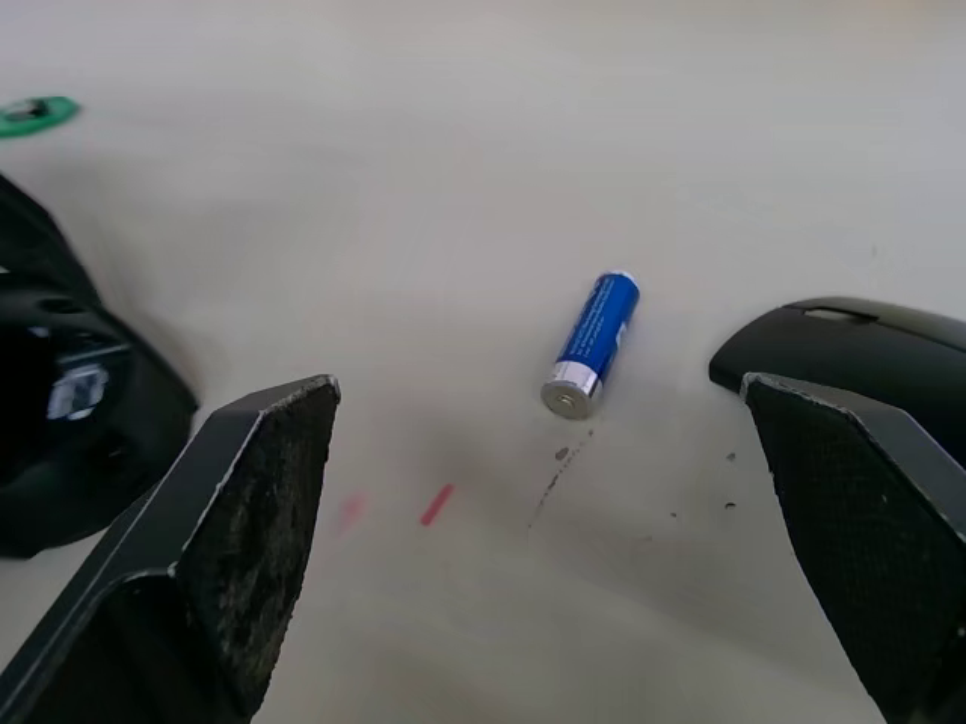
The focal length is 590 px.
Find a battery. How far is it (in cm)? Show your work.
Position in the image: (571, 391)
Edge pixels: (571, 333), (615, 355)
Span in pixels = √((615 - 571)² + (355 - 333)²) = 49 px
True span ≈ 1.3 cm
Depth = focal length × true span / span in pixels = 590 × 1.3 / 49 = 15.7 cm
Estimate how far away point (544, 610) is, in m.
0.115
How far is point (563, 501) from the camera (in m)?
0.133
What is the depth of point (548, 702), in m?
0.100
